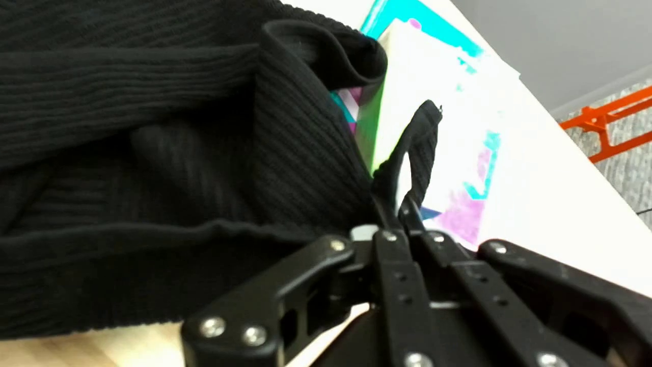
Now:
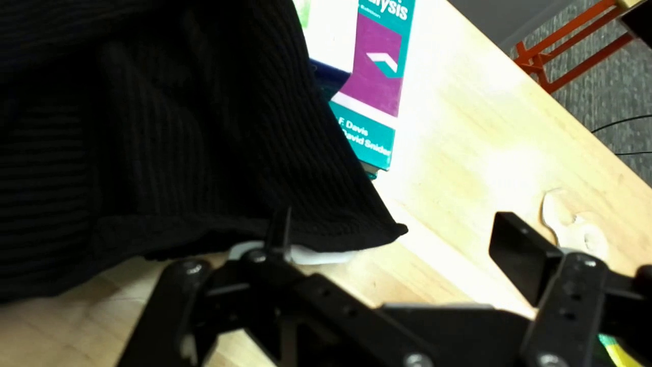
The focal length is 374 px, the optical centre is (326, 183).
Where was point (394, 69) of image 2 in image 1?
[480, 191]
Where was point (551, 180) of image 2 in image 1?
hidden
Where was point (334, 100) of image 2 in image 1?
hidden
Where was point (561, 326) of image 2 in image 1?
on the gripper
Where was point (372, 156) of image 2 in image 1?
hidden
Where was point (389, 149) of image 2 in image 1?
hidden
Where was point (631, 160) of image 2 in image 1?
out of view
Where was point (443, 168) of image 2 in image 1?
hidden
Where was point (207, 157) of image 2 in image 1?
hidden
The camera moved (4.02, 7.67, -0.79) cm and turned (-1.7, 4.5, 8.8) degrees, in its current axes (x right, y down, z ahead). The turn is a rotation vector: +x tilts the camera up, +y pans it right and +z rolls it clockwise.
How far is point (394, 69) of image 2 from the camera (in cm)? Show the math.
Same point in image 1: (480, 191)
Lens distortion: small
Corrected for the turn = (480, 191) rotated by (1.7, -4.5, -8.8) degrees = (445, 159)
Shift in y = 159 - 69 = 90 px
Pixels from centre = 159 - 183 = -24 px
Depth = (focal length * move down - pixels from centre * move ahead) / shift = (374 * 7.67 - (-24) * (-0.79)) / 90 = (2868.58 - 18.96) / 90 = 2849.62 / 90 = 31.7 cm
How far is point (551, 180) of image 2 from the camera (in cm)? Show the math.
Same point in image 1: hidden, so can't triangulate
Depth by eye ≈ 38.9 cm
